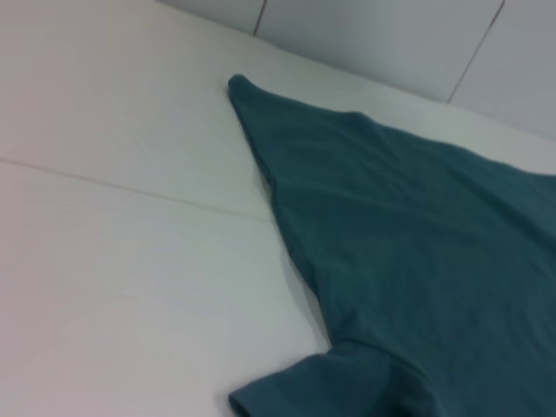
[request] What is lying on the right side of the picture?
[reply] A dark teal piece of fabric
[request] I'm wondering how far the surface at 374,14 is from the shirt seen at 417,235. (Unit: meters)
[reply] The distance is about 0.588 meters.
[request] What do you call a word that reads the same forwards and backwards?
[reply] It is called a palindrome.
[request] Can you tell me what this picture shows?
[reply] A dark teal piece of cloth, possibly a garment, lies on a pale surface with thin seam lines, next to a light grey panelled area at the top.
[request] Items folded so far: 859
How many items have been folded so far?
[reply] So far, 859 items have been folded.
